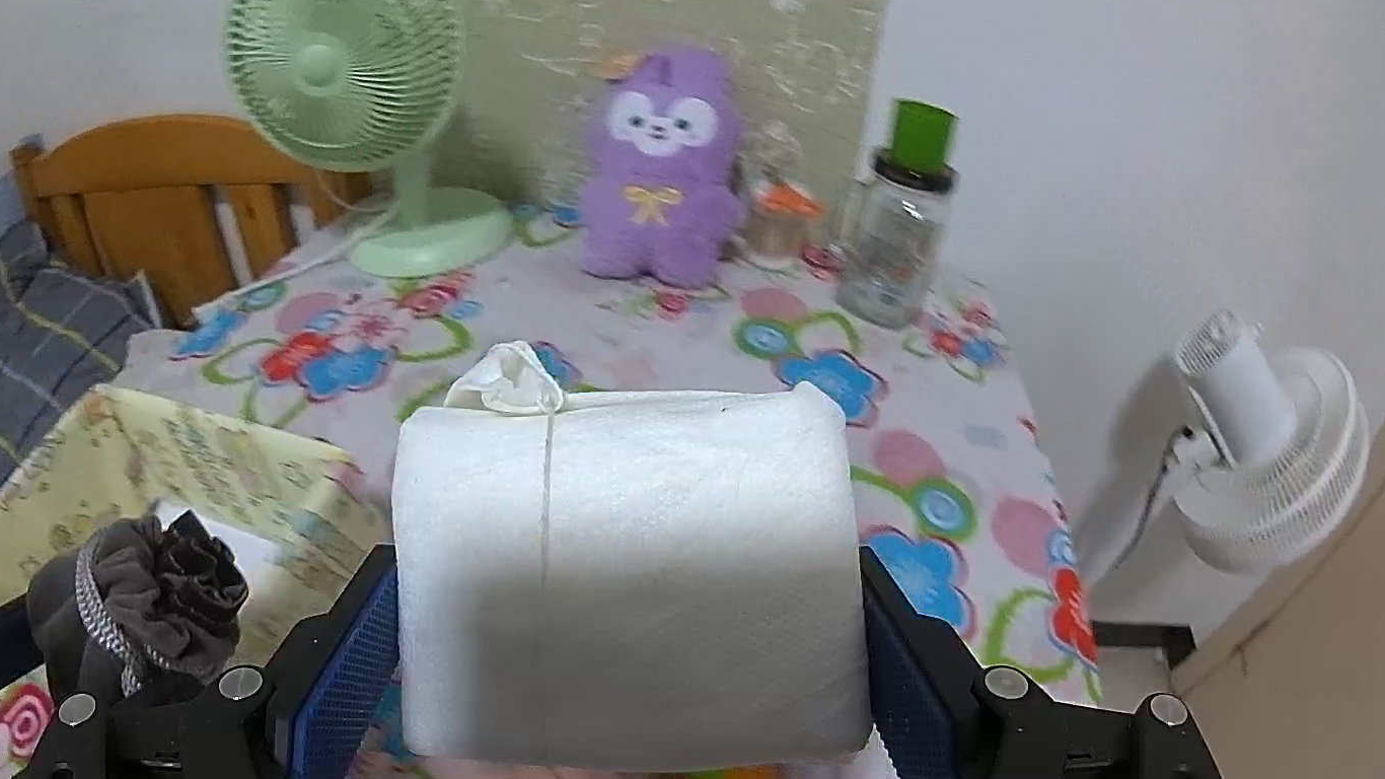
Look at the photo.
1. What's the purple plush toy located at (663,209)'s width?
Approximately 12.0 cm.
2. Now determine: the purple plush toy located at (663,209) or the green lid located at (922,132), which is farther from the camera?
The purple plush toy is the more distant one.
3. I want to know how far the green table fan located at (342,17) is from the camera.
Roughly 35.5 cm.
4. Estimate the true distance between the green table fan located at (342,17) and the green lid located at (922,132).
Looks like 43.2 cm.
